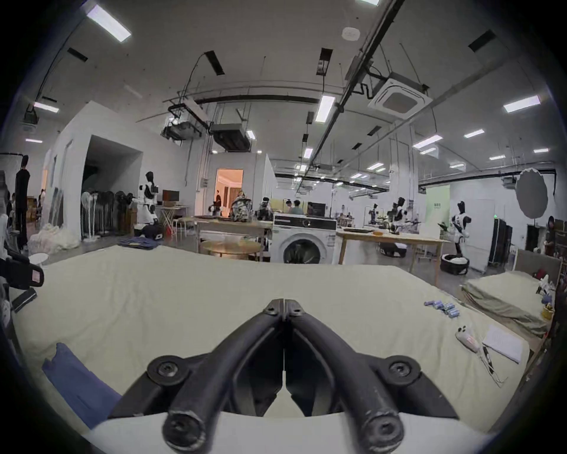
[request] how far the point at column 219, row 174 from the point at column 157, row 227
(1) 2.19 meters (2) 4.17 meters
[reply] 2
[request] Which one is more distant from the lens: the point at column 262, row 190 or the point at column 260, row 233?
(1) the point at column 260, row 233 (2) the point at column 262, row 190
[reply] 2
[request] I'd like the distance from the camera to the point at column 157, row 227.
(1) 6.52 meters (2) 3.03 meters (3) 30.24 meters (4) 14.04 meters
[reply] 2
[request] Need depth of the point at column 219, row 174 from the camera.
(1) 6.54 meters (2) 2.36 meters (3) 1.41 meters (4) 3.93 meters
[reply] 1
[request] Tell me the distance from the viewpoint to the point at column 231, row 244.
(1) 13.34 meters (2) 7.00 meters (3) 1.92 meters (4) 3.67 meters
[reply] 3
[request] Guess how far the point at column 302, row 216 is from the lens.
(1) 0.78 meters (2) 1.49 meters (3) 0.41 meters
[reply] 2
